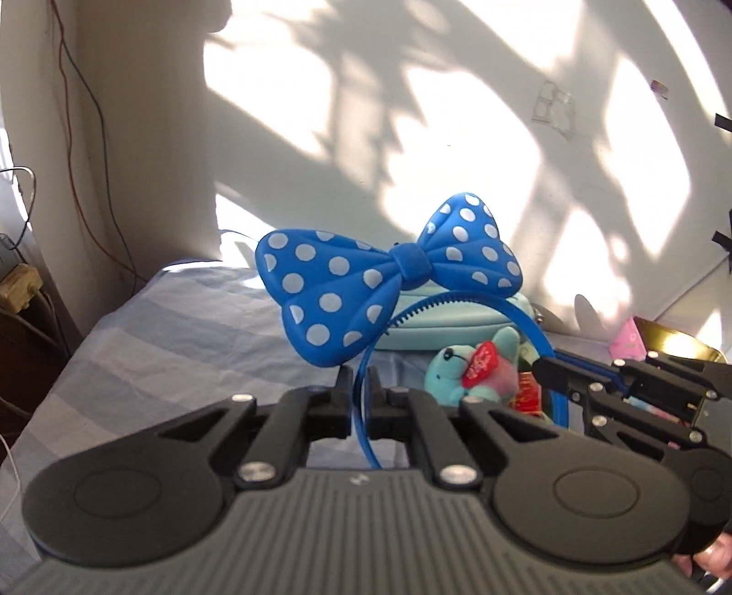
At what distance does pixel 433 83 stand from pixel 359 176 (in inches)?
5.42

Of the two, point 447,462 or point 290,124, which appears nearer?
point 447,462

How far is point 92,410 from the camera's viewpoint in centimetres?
27.4

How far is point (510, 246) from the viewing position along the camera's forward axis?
401 millimetres

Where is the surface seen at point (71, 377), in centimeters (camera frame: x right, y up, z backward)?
(-34.3, -10.0, -29.4)

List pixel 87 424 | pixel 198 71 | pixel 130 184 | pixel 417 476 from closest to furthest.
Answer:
pixel 417 476
pixel 87 424
pixel 198 71
pixel 130 184

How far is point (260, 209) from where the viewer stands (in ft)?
1.407

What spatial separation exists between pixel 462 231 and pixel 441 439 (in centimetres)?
13.1

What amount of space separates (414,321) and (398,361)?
0.051m

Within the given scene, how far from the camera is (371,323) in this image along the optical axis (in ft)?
0.475

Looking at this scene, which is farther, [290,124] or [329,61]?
[290,124]

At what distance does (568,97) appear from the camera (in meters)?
0.265

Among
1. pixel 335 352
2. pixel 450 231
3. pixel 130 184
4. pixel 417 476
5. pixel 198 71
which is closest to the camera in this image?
pixel 417 476

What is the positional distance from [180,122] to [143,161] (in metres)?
0.096

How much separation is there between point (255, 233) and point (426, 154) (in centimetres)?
25.1

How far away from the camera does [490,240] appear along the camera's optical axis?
0.585ft

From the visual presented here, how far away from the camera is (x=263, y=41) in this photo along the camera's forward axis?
0.282m

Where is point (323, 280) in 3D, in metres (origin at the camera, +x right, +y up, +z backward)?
(-0.015, 0.006, -0.151)

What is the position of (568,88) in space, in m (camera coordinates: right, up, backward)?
(0.221, 0.216, -0.258)

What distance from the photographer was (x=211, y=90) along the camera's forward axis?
0.325m

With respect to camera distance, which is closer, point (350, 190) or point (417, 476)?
point (417, 476)

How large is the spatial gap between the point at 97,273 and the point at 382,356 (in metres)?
0.503

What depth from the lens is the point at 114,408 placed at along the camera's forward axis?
0.285m
